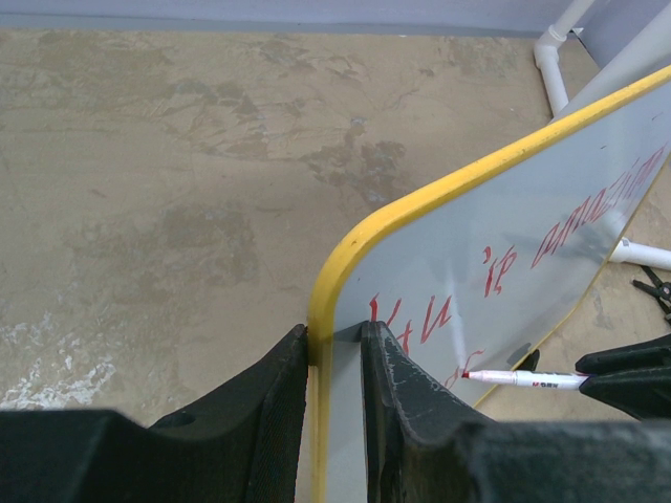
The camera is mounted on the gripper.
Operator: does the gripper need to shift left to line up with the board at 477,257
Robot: No.
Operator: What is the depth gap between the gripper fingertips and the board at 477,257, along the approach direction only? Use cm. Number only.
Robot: 4.1
